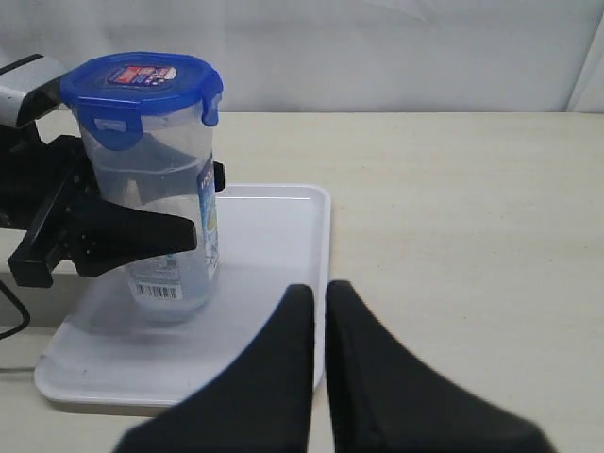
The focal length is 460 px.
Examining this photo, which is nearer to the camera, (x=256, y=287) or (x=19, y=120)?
(x=19, y=120)

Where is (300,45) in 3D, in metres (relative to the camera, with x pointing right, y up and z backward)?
(0.000, 0.232, -0.661)

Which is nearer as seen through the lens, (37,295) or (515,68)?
(37,295)

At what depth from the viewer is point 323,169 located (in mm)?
570

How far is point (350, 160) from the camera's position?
58.5 cm

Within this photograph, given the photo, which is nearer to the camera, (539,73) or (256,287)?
(256,287)

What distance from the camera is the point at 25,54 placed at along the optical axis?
72.9cm

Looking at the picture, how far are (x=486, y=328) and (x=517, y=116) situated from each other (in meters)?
0.43

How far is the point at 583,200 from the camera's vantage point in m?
0.49

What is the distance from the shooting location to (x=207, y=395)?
0.07 meters

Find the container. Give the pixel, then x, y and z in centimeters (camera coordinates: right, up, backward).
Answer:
(157, 174), at (-8.5, 2.1, -27.7)

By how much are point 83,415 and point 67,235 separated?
127 millimetres

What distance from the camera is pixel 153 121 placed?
9.95 inches

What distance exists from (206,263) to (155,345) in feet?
0.24

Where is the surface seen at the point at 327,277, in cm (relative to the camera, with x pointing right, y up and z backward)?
(2.2, -5.8, -39.3)

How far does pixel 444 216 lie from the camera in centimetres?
47.6

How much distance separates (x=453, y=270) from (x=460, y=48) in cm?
36.0

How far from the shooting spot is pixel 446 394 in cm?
6.5
